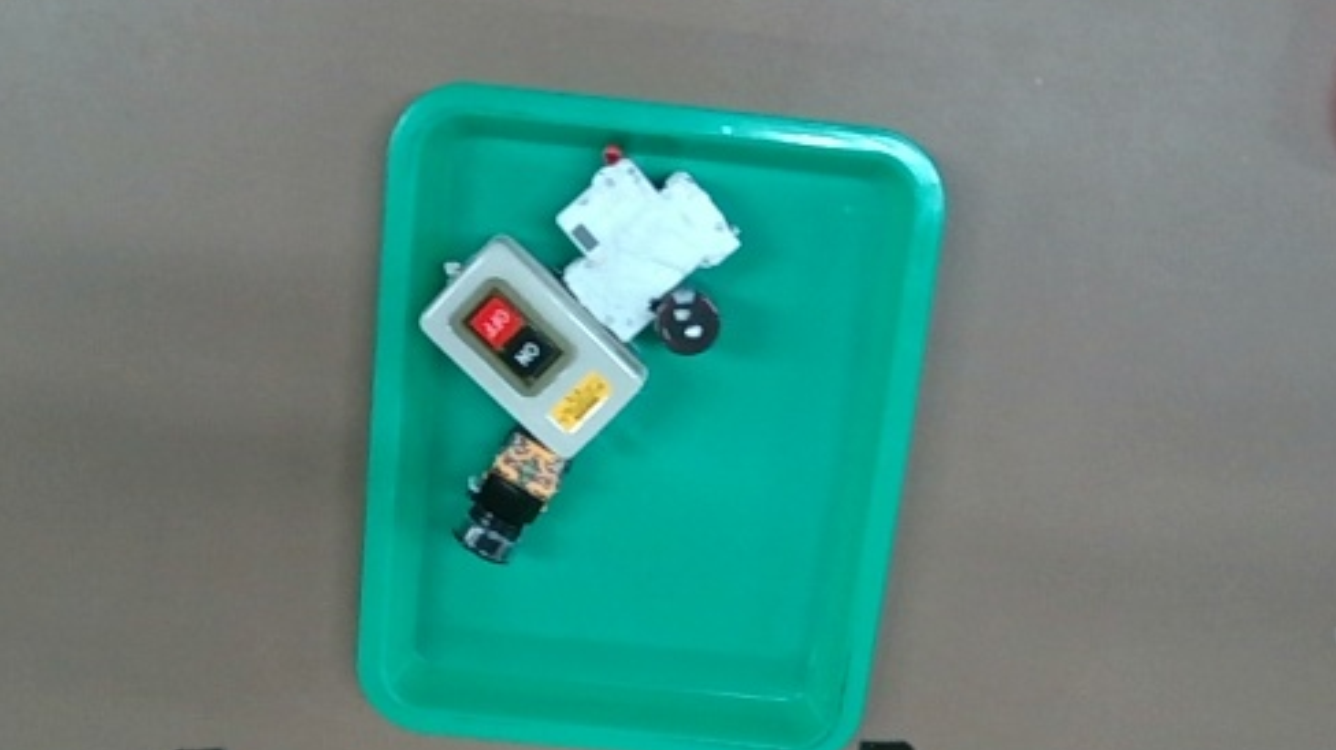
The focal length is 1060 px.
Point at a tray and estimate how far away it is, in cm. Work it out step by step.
Pixel: (683, 611)
Edge pixels: (608, 748), (673, 108)
Apparent size = sqrt((673 - 608)**2 + (748 - 108)**2) = 643 px
Actual size ~ 33.3 cm
Distance from the camera = focal length * actual size / apparent size = 1060 * 33.3 / 643 = 54.9 cm
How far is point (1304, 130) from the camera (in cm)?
51.8
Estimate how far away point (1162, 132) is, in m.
0.52
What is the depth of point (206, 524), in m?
0.56
